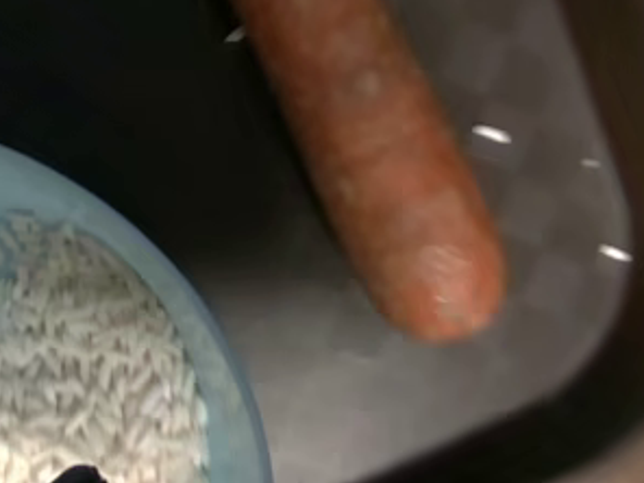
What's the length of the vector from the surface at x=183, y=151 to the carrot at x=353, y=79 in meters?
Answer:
0.040m.
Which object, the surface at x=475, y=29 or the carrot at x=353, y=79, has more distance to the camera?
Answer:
The surface at x=475, y=29.
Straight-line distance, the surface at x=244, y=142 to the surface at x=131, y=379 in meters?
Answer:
0.051m.
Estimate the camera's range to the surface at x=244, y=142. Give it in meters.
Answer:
0.141m.
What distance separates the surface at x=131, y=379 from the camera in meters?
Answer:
0.131m.
